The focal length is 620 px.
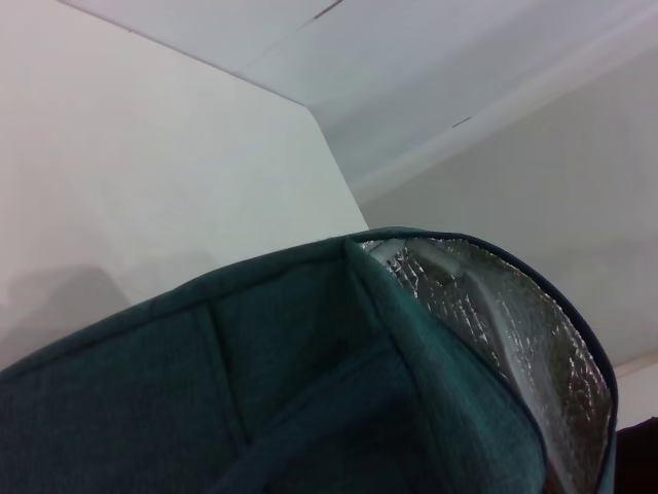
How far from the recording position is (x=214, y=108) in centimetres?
57.5

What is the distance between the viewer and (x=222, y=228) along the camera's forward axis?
492mm

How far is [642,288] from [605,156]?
1.013 ft

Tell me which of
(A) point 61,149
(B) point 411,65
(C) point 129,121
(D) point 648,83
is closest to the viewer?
(A) point 61,149

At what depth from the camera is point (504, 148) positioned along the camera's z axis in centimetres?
140.0

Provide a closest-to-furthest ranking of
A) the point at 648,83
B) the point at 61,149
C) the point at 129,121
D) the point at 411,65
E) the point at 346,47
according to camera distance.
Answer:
the point at 61,149 → the point at 129,121 → the point at 346,47 → the point at 411,65 → the point at 648,83

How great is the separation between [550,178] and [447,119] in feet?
1.19

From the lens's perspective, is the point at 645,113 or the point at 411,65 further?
the point at 645,113

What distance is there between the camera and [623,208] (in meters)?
1.37

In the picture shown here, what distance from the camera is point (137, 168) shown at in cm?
42.7

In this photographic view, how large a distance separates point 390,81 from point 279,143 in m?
0.25

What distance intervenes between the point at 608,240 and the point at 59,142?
1294mm

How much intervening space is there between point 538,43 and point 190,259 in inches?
29.36

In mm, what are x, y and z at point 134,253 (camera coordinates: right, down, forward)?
(-115, 2, 385)

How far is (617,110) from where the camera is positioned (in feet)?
4.35

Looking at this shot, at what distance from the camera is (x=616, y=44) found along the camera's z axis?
3.740ft

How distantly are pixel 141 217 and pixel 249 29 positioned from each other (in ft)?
0.82

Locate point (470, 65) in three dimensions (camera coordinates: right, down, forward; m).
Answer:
(0.217, -0.272, 0.927)

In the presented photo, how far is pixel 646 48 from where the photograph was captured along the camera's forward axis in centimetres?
124.8

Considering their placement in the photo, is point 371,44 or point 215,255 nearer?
point 215,255

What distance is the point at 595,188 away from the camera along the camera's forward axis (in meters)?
1.37

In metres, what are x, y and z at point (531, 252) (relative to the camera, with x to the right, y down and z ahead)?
(0.475, 0.006, 1.437)

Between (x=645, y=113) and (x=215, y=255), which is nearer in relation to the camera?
(x=215, y=255)
